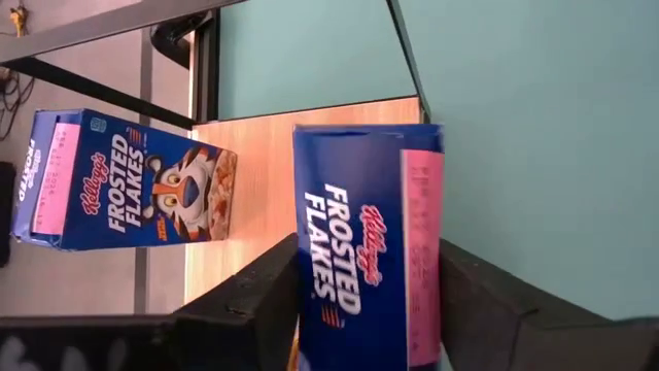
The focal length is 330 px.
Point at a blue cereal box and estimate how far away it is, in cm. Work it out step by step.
Location: (127, 186)
Edges: (117, 246), (136, 123)
Size in pixels = sqrt((136 - 117)^2 + (246 - 123)^2) = 124 px
Real size ≈ 7.0 cm
Distance from the camera = focal length * real size / size in pixels = 330 * 7.0 / 124 = 18.6 cm
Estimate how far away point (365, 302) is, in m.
0.08
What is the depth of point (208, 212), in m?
0.25
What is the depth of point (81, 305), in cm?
162.5
